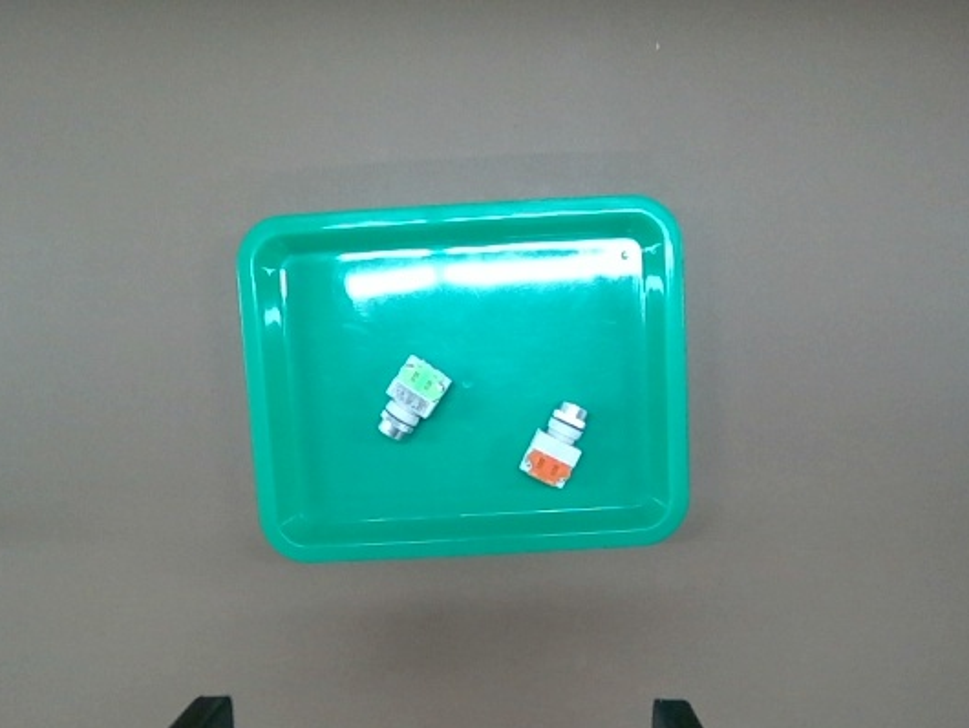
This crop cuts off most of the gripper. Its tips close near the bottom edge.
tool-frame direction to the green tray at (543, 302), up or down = Up.
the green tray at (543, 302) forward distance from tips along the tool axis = 40.3 cm.
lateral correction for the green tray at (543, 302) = Right.
